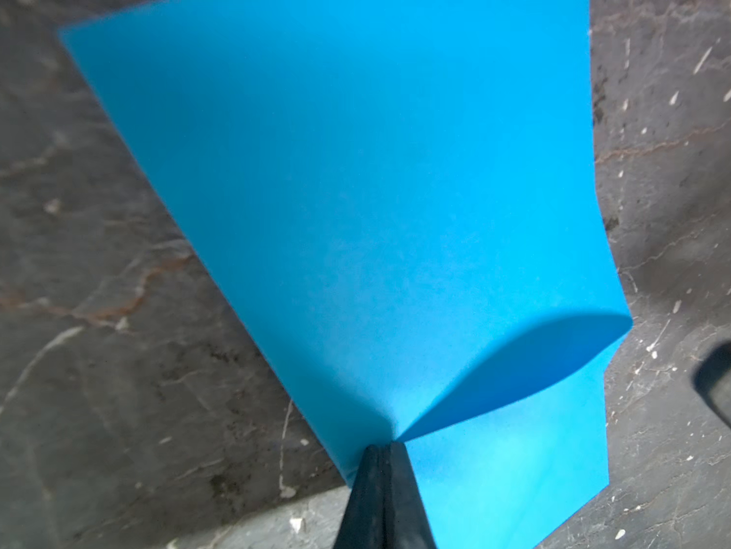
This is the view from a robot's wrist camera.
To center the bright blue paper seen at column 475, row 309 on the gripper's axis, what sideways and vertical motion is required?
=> right by 2.6 cm / up by 4.0 cm
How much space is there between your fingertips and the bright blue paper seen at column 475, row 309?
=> 5.0 cm
